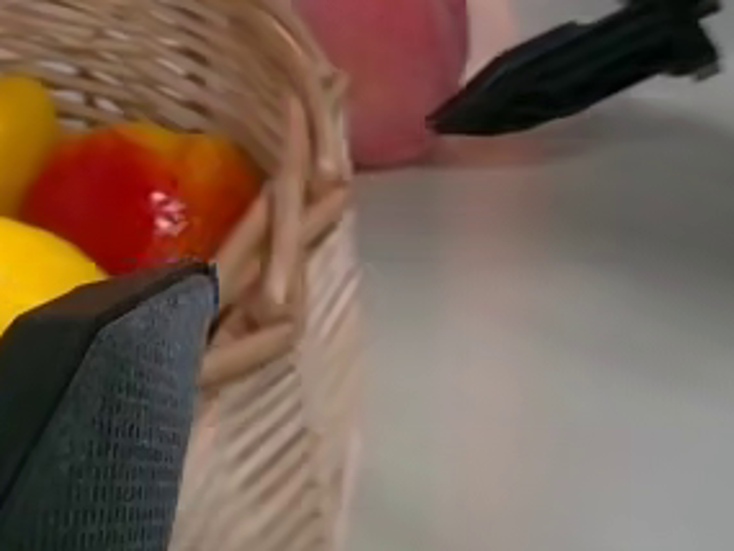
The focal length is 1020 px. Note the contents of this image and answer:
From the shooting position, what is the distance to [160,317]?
0.301 ft

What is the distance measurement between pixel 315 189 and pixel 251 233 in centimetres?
1.8

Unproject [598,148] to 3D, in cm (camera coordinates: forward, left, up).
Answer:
(33.1, -7.6, 4.2)

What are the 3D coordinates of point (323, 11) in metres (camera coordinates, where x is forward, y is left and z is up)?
(0.307, 0.013, 0.080)

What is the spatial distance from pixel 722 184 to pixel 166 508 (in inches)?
10.42

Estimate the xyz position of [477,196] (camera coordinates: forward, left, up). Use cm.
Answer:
(31.5, -3.5, 2.4)

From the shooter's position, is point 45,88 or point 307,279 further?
point 45,88

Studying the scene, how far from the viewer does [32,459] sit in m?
0.07

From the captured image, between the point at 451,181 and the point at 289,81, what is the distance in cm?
13.2

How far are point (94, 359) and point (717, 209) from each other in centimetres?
26.6

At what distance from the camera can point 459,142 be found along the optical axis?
1.098 ft

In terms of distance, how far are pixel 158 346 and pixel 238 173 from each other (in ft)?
0.52

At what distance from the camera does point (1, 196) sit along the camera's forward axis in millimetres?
246

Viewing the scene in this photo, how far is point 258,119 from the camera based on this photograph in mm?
230

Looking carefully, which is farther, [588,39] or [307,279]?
[588,39]

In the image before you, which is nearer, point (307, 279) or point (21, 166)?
point (307, 279)

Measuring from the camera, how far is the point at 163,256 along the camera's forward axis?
0.765ft

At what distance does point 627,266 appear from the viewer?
11.48 inches

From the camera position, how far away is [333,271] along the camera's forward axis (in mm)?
179

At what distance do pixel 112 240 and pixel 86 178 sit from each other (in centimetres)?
1.8

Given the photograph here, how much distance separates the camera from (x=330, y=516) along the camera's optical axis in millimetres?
212
